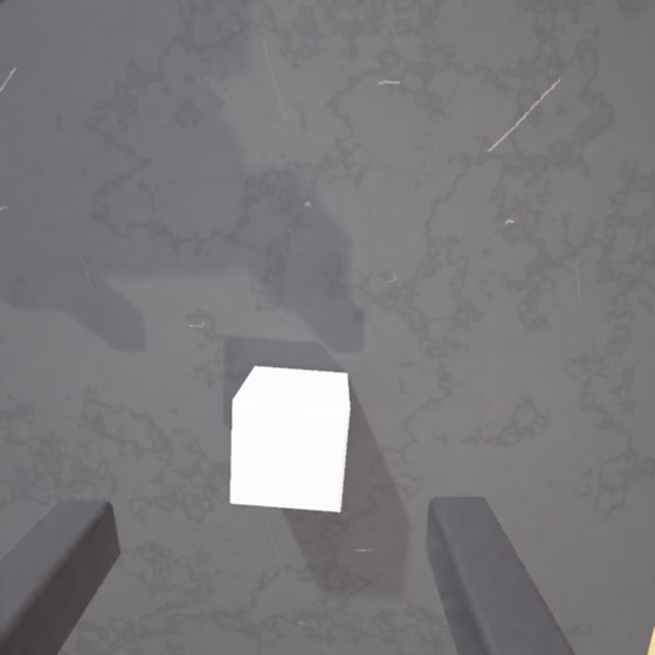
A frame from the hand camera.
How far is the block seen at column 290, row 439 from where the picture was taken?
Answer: 0.123 m.
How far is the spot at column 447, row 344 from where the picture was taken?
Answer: 0.153 m.
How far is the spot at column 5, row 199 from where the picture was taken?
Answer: 0.145 m.
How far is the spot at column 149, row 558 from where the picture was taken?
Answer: 0.176 m.
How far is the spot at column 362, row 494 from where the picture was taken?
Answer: 0.167 m.
